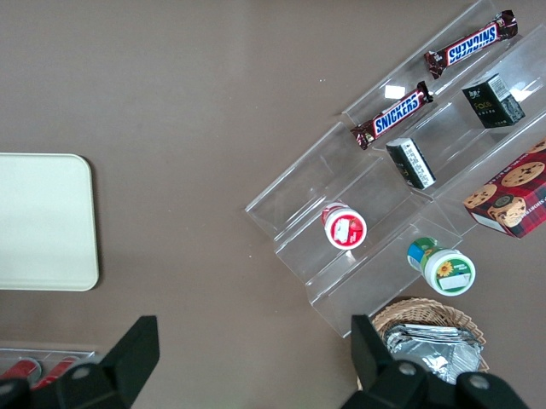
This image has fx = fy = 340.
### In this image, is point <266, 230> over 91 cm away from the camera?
No

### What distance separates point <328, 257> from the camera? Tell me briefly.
Point <328, 257> is at a depth of 59.7 cm.

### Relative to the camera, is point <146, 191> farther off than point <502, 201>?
Yes

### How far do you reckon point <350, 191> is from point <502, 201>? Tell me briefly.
The 3D distance between point <350, 191> and point <502, 201> comes to 24.4 cm.

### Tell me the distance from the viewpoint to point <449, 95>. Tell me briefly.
The estimated depth of point <449, 95> from the camera is 55.7 cm.

